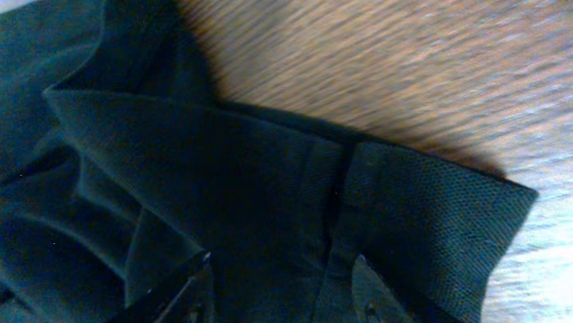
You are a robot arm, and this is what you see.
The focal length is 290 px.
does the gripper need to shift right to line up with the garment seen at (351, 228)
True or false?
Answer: true
